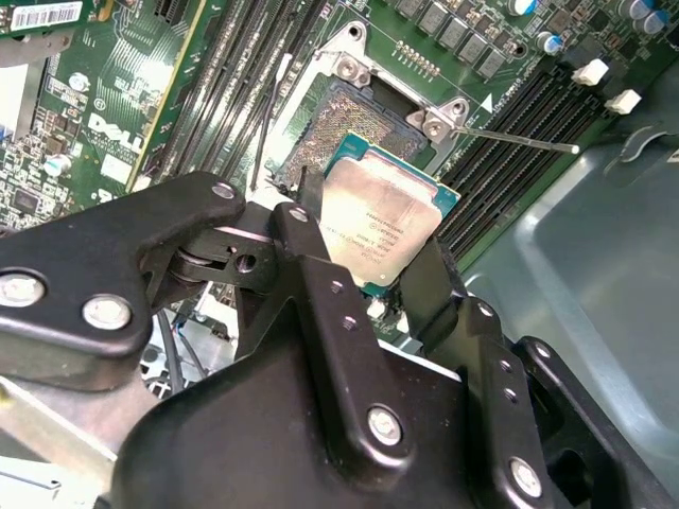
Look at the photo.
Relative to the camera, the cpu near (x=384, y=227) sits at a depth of 5.8 in.
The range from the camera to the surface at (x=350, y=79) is 7.0 in.
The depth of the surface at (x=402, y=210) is 5.6 in.
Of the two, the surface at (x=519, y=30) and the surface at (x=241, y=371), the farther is the surface at (x=519, y=30).
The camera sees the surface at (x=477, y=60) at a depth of 6.9 in.
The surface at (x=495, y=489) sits 2.5 in from the camera.
